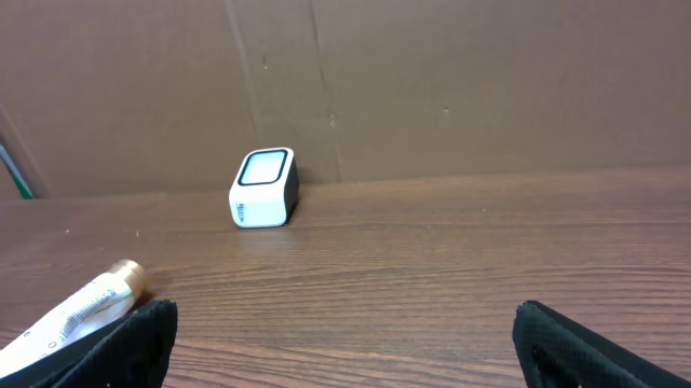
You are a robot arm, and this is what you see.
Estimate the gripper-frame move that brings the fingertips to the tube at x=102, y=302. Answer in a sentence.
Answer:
Shift 10.0 in to the left, 7.3 in down and 8.3 in forward.
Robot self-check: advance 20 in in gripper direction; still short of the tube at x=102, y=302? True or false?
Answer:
false
